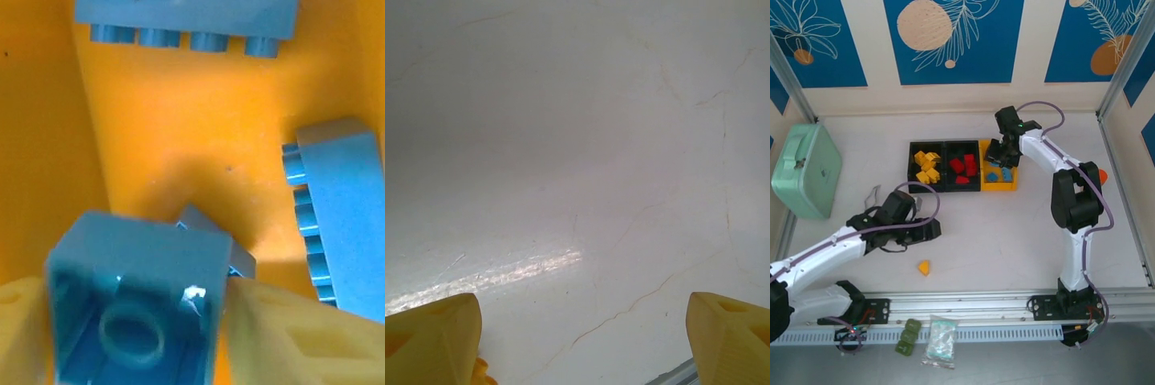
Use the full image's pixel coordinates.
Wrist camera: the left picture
> depth from camera for the blue brick located at 136,302
0.081 m
